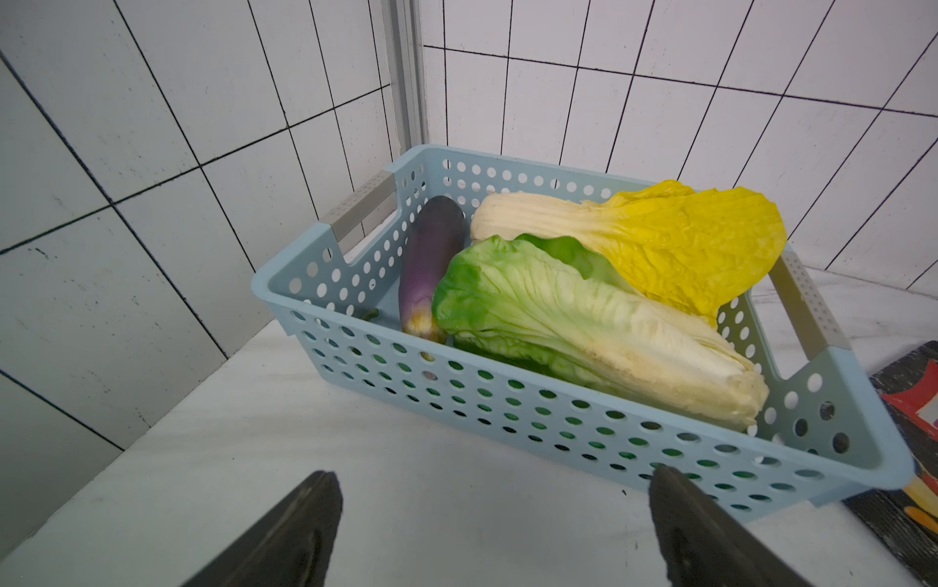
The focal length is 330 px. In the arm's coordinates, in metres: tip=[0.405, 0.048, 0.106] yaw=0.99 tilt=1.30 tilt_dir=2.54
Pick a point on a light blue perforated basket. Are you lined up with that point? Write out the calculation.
Light blue perforated basket: pixel (508, 405)
Going straight down, the gripper lands at: (467, 560)
Offset right in the image ≈ 0.016 m
Offset up in the image ≈ 0.046 m
Image right, in the arm's axes = (cos(yaw), sin(yaw)) = (cos(0.99), sin(0.99)) = (0.549, 0.836)
Image up, in the arm's axes = (-sin(yaw), cos(yaw)) = (-0.836, 0.549)
Move = offset right · image right + offset up · image up = 0.016 · (0.549, 0.836) + 0.046 · (-0.836, 0.549) = (-0.030, 0.039) m
Target = tip + move = (0.405, 0.048) + (-0.030, 0.039) = (0.375, 0.087) m
Length of the move = √((-0.030)² + 0.039²) = 0.049 m
Lined up (within 0.02 m)? 0.049 ≥ 0.02, so no
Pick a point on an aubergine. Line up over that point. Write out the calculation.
Aubergine: pixel (431, 254)
Going straight down, the gripper lands at: (467, 560)
Offset right in the image ≈ -0.031 m
Offset up in the image ≈ 0.148 m
Image right, in the arm's axes = (cos(yaw), sin(yaw)) = (cos(0.99), sin(0.99)) = (0.549, 0.836)
Image up, in the arm's axes = (-sin(yaw), cos(yaw)) = (-0.836, 0.549)
Move = offset right · image right + offset up · image up = -0.031 · (0.549, 0.836) + 0.148 · (-0.836, 0.549) = (-0.141, 0.055) m
Target = tip + move = (0.405, 0.048) + (-0.141, 0.055) = (0.264, 0.103) m
Length of the move = √((-0.141)² + 0.055²) = 0.151 m
Already lined up (within 0.02 m)? 0.151 ≥ 0.02, so no
